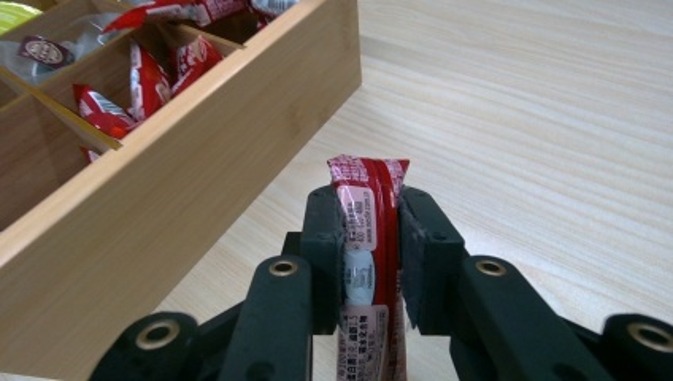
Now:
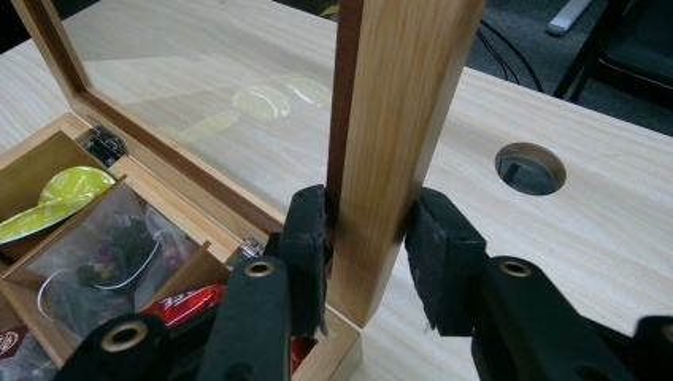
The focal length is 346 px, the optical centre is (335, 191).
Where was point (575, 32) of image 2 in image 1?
out of view
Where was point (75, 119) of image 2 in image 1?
out of view
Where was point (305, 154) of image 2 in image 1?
out of view
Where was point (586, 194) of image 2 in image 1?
out of view
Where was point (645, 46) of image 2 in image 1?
out of view
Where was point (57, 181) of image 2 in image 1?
out of view
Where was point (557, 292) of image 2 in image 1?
on the gripper
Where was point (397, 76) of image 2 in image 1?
out of view
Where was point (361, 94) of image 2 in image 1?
out of view
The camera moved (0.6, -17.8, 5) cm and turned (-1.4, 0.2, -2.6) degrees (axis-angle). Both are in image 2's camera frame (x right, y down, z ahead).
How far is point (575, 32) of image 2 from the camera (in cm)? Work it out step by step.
Match in image 1: out of view, so can't triangulate
Depth by eye: about 133.7 cm
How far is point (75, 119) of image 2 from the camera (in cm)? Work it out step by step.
Match in image 1: out of view, so can't triangulate
Depth by eye: about 21.5 cm
